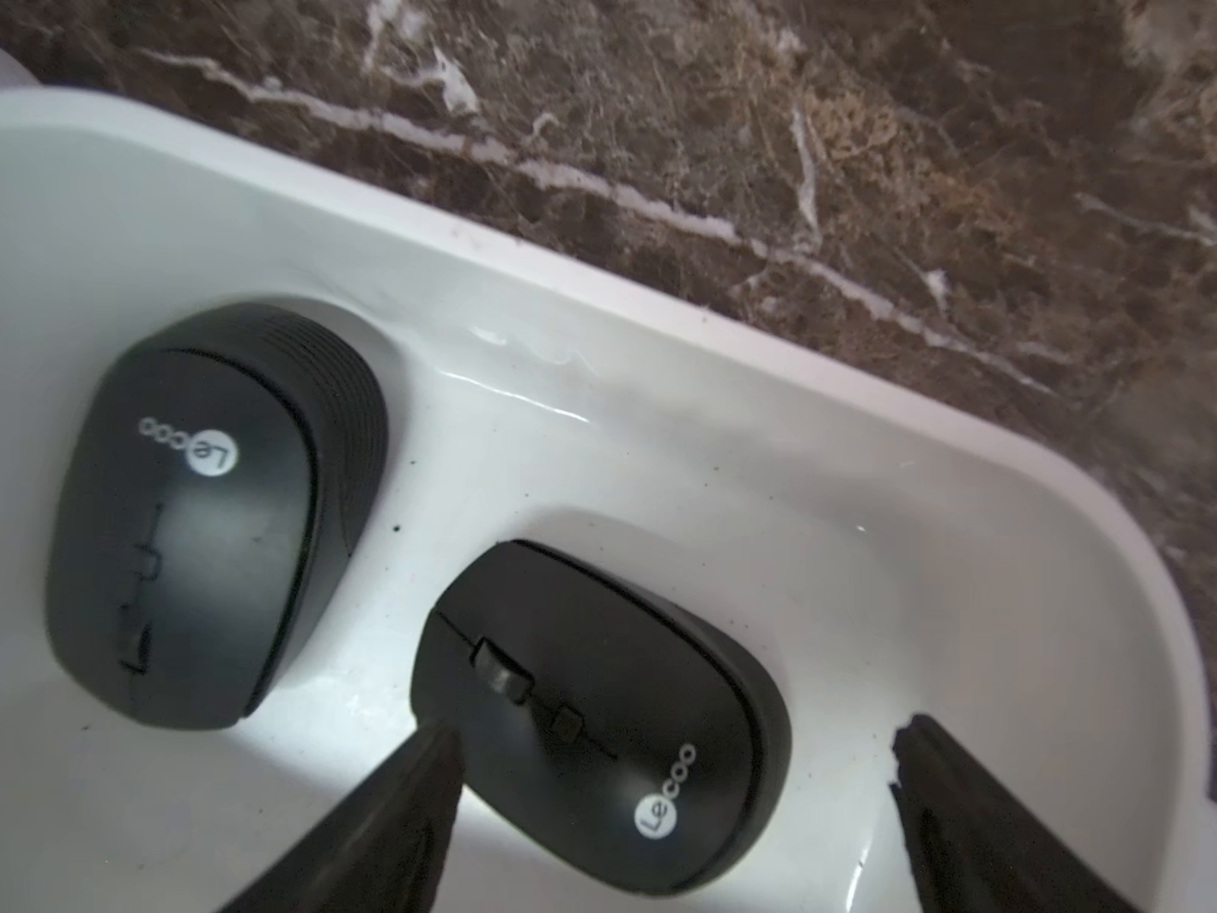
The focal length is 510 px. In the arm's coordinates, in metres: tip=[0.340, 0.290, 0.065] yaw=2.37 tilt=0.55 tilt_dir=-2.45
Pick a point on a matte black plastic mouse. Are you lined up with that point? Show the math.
Matte black plastic mouse: at (618, 714)
Where the gripper would land: (668, 702)
Gap right in the picture ~ -0.011 m
Gap up in the picture ~ -0.003 m
Picture right, in the arm's axes = (cos(yaw), sin(yaw)) = (cos(2.37), sin(2.37)) = (-0.717, 0.697)
Picture up, in the arm's axes = (-sin(yaw), cos(yaw)) = (-0.697, -0.717)
Move = gap right * picture right + gap up * picture up = -0.011 * (-0.717, 0.697) + (-0.003) * (-0.697, -0.717) = (0.010, -0.006) m
Target = tip + move = (0.340, 0.290) + (0.010, -0.006) = (0.350, 0.284) m
Length of the move = sqrt(0.010**2 + (-0.006)**2) = 0.012 m
Lined up (within 0.02 m)? 0.012 < 0.02, so yes
